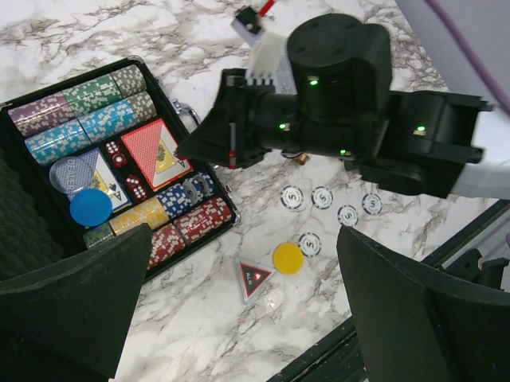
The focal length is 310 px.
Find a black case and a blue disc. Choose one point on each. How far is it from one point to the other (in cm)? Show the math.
Black case: at (50, 203), depth ~ 38.6 cm
Blue disc: at (91, 207), depth ~ 40.4 cm
Offset in the image plane ~ 4.2 cm
Depth offset = 40.4 - 38.6 = 1.8 cm
Total distance = sqrt(offset in the image plane**2 + depth offset**2) = sqrt(4.2**2 + 1.8**2) = 4.6 cm
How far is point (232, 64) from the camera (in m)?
0.548
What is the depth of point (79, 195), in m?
0.403
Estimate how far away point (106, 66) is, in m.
0.447
